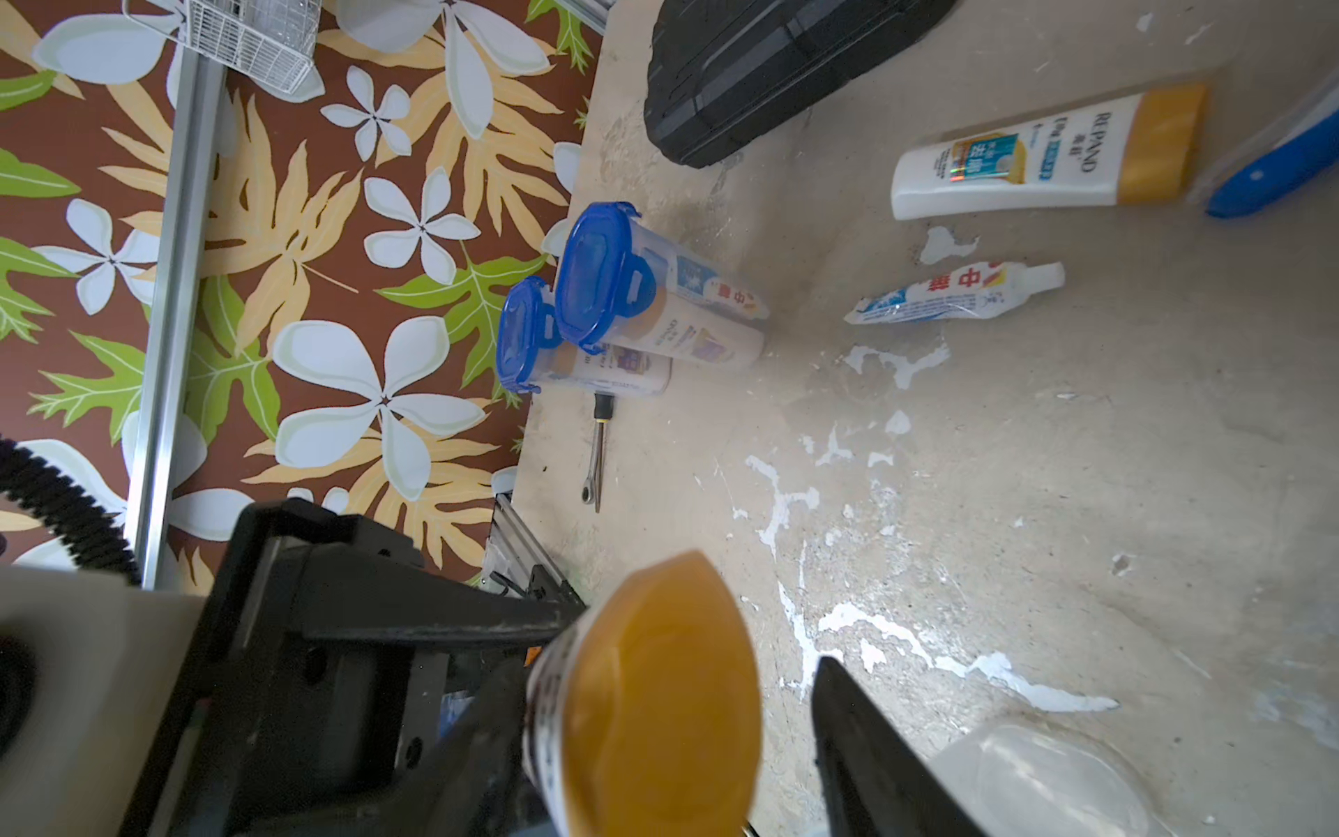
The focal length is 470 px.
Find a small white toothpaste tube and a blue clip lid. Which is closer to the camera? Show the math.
Small white toothpaste tube: pixel (983, 289), depth ≈ 24.3 cm
Blue clip lid: pixel (597, 294), depth ≈ 28.5 cm
Comparison: 24.3 < 28.5
Answer: small white toothpaste tube
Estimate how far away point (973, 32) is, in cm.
27.1
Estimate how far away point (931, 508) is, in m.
0.26
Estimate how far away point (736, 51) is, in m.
0.33
